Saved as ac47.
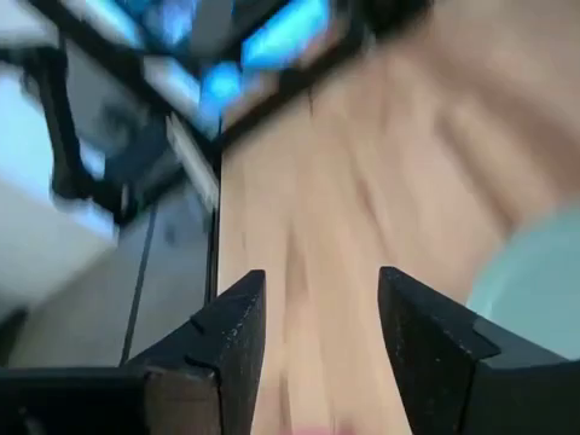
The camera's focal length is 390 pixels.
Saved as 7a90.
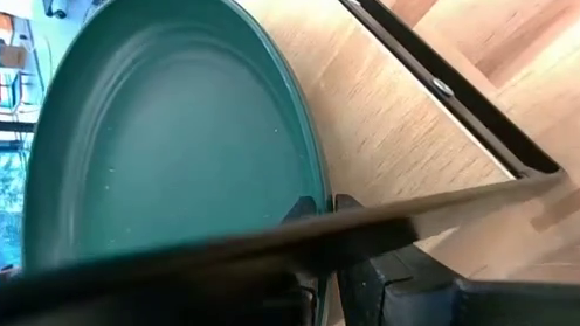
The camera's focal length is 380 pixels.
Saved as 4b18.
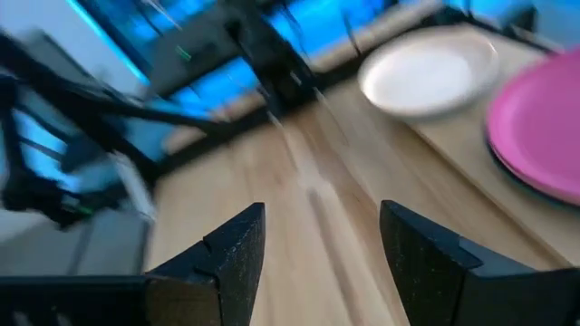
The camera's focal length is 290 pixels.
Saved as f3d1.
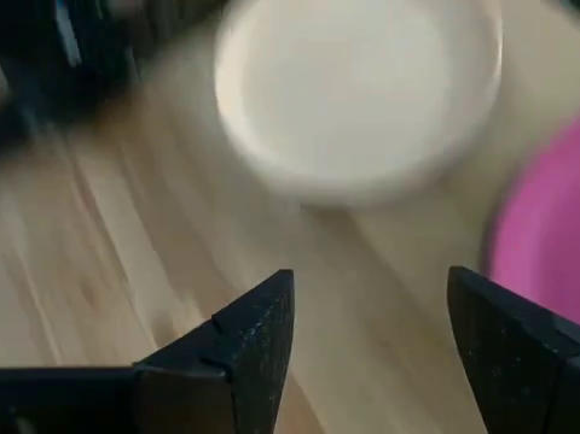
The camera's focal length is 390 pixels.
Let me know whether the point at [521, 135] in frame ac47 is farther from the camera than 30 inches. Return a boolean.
False
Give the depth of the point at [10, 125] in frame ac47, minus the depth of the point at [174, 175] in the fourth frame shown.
83.0 inches
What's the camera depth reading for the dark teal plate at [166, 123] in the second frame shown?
7.7 inches
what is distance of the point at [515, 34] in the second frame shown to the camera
5.2 inches
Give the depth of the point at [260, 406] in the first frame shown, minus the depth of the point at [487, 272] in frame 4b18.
11.9 inches
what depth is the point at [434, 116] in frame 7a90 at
5.9 inches
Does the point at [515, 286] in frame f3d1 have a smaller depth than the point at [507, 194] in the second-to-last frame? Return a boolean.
True
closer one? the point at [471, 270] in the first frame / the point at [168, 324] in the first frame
The point at [471, 270] in the first frame
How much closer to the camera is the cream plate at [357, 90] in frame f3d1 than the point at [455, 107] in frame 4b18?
4.7 inches
